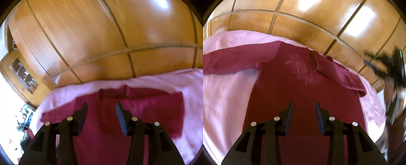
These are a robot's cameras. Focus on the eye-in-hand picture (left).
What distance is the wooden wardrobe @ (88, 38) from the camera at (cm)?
31.9 centimetres.
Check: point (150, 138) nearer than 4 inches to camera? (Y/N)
Y
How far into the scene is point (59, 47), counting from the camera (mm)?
Maybe 396 millimetres.
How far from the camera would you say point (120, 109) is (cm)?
Its depth is about 9.6 centimetres.
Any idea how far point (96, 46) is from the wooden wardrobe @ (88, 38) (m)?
About 0.058 metres.
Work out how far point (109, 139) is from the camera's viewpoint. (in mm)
It's roughly 207 millimetres from the lens.
